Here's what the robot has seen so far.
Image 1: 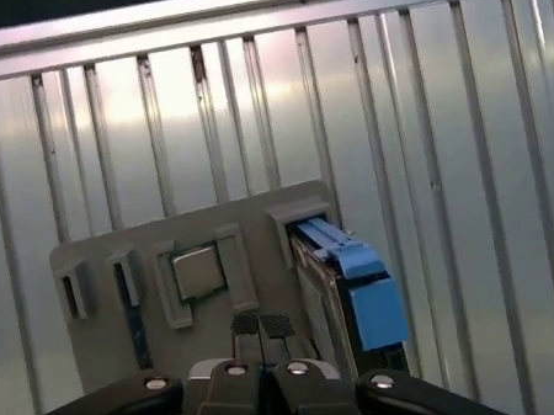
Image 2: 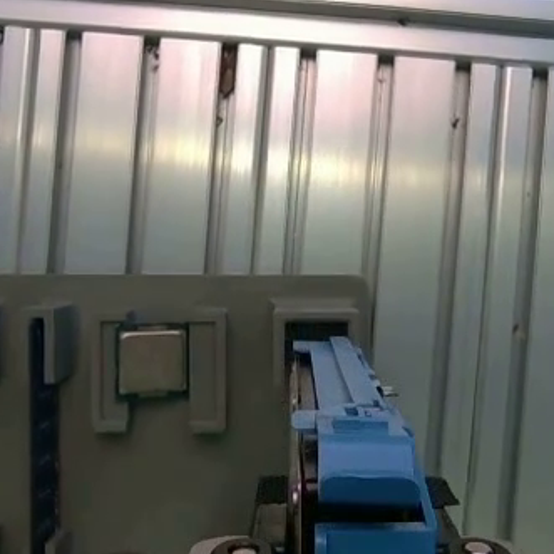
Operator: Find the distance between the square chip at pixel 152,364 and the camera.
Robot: About 0.320 meters
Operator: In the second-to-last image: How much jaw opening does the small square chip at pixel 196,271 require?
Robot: About 0.032 meters
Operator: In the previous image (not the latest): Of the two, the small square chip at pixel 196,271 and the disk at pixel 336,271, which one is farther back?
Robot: The small square chip
